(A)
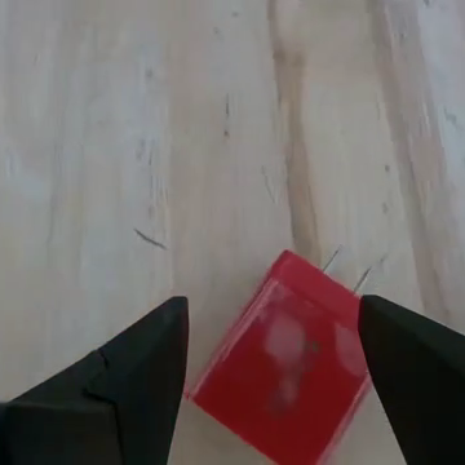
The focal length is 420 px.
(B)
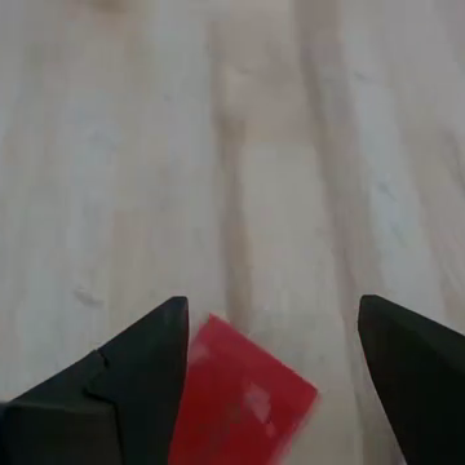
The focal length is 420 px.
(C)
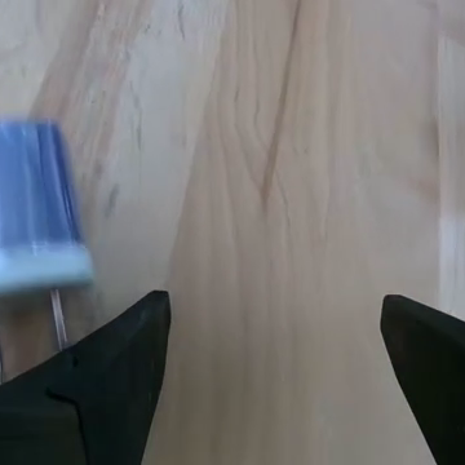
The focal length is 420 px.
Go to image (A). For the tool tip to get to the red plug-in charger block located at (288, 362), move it 6 millimetres right, 22 millimetres down and 7 millimetres forward.
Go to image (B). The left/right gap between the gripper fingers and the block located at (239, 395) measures 8 millimetres left.
